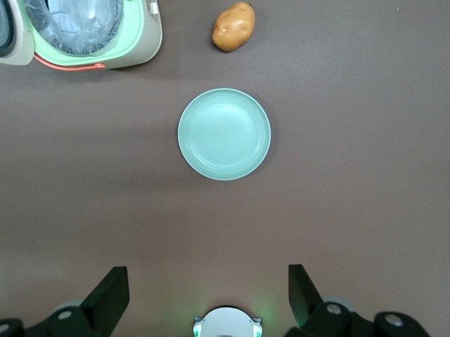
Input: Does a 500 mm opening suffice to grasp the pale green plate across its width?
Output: yes
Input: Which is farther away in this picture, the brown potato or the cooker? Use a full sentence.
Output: Between the brown potato and the cooker, the more distant from the lens is the brown potato.
